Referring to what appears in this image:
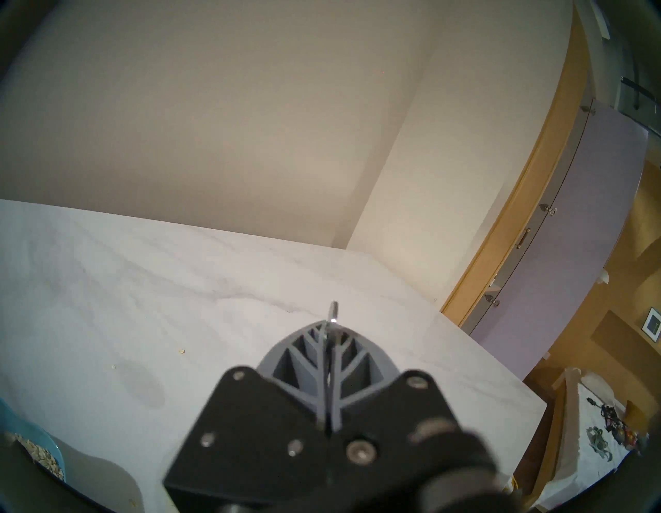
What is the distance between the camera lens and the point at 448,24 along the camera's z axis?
0.942 metres

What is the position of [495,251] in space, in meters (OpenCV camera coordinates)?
(0.761, -0.030, 1.086)

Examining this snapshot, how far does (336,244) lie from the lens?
1.350 metres

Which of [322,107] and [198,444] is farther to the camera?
[322,107]

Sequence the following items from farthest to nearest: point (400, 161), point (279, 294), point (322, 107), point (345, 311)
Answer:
point (400, 161) → point (322, 107) → point (345, 311) → point (279, 294)

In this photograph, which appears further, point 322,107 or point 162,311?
point 322,107

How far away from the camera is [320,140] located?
0.979 m

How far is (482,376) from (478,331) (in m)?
1.461

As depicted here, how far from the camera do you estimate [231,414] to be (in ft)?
0.196

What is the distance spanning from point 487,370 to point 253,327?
0.627 meters

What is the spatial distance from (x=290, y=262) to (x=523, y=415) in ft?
2.411

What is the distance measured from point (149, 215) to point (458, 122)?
121.0cm

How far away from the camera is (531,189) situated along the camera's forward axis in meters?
0.958

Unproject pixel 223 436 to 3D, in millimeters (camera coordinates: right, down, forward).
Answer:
(-25, 42, 53)

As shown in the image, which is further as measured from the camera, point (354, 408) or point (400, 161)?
point (400, 161)

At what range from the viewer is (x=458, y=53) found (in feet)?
3.037

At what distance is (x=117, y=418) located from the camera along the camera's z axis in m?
0.219

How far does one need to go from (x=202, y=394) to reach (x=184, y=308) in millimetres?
177

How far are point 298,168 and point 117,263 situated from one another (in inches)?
28.67

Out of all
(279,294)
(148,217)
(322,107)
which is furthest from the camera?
(322,107)

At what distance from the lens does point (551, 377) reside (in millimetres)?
2313

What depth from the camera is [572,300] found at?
1375 millimetres

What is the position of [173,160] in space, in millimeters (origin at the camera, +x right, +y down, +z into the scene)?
(-495, -306, 734)
